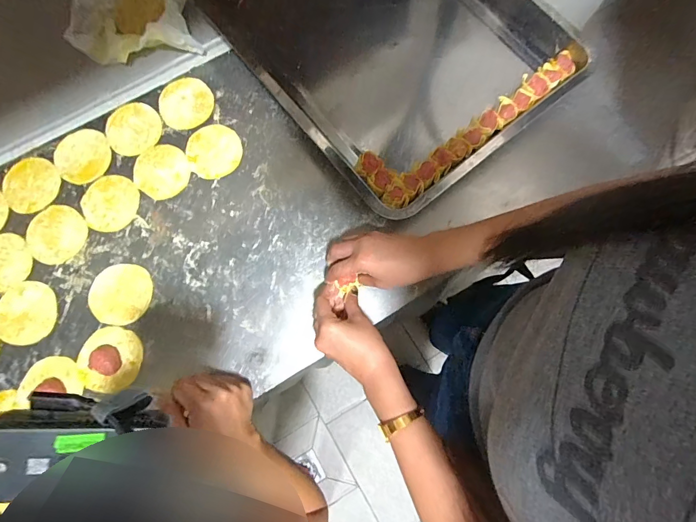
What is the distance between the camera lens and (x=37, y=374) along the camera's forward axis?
483 millimetres

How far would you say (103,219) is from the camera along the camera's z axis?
53.3 cm

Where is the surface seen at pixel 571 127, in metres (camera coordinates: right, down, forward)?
(0.335, -0.200, 0.558)

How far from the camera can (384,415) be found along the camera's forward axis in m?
0.387

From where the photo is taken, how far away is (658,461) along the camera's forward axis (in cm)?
14.5

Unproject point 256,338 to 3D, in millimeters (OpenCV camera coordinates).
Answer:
(-122, 103, 498)

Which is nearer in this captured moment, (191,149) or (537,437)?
(537,437)

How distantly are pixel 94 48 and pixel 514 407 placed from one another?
733 millimetres

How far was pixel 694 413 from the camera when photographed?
144mm

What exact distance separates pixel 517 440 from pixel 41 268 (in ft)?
2.022

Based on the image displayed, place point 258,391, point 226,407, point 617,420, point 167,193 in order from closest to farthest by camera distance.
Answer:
point 617,420
point 226,407
point 258,391
point 167,193

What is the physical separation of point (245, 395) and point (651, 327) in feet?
1.336

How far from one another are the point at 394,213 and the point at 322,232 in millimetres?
108

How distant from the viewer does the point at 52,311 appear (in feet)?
1.658

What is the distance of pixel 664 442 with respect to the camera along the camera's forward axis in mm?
146

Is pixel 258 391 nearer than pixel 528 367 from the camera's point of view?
No

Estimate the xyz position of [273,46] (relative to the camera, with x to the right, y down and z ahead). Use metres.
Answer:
(-0.167, -0.482, 0.838)

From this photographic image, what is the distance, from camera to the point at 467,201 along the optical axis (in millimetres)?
543

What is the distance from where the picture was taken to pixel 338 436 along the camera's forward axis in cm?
122.4

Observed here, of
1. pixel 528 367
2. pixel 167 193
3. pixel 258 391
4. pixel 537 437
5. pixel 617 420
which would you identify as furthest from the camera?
pixel 167 193

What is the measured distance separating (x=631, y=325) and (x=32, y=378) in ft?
2.073

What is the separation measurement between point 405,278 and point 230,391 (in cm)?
24.4

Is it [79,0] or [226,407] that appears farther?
[79,0]
